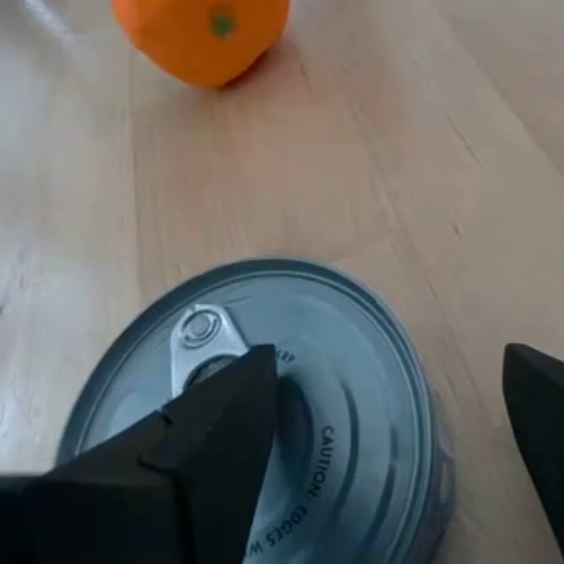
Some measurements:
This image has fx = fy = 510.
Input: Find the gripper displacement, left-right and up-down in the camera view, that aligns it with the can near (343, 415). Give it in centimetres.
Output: 1.2 cm left, then 0.6 cm down.
